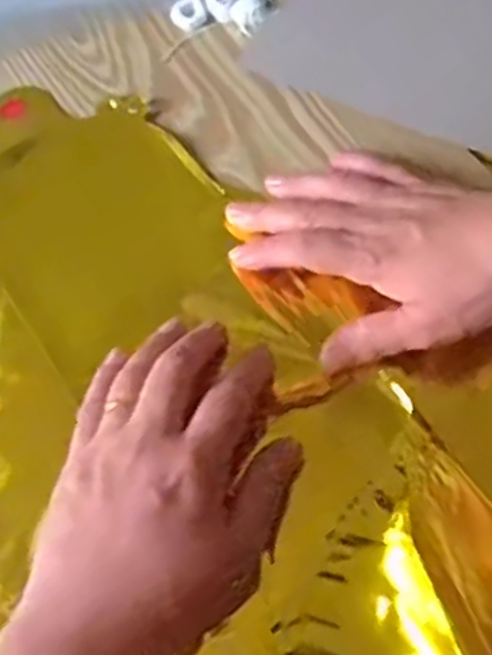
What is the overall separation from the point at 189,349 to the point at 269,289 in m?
0.07

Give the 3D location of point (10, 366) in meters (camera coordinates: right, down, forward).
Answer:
(-0.114, 0.018, 0.394)

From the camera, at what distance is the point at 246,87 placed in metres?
0.46

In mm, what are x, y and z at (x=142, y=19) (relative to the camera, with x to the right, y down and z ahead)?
(-68, -202, 492)

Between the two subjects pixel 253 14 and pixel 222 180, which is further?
pixel 253 14

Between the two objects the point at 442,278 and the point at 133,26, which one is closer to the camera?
the point at 442,278

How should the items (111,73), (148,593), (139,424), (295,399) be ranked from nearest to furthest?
(148,593) → (139,424) → (295,399) → (111,73)

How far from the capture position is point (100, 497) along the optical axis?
31.9cm

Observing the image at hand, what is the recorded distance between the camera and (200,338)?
365mm

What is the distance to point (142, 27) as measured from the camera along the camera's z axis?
489mm

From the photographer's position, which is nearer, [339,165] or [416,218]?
[416,218]

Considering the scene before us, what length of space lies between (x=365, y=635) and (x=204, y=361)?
13.5 centimetres

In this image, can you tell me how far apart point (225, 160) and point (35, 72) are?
13.8 cm

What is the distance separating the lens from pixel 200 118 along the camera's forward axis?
455 millimetres

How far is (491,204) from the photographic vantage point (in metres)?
0.35

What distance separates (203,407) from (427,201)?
14.7 cm

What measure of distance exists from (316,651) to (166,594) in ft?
0.26

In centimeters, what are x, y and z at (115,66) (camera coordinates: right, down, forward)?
(-8.2, -16.4, 47.6)

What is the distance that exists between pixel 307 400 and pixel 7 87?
0.27 metres

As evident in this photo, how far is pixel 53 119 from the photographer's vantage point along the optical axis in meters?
0.46

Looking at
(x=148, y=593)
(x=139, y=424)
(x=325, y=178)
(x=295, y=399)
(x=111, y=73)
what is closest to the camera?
(x=148, y=593)

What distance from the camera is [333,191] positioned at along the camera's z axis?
402 mm

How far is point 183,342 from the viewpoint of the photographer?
14.07 inches
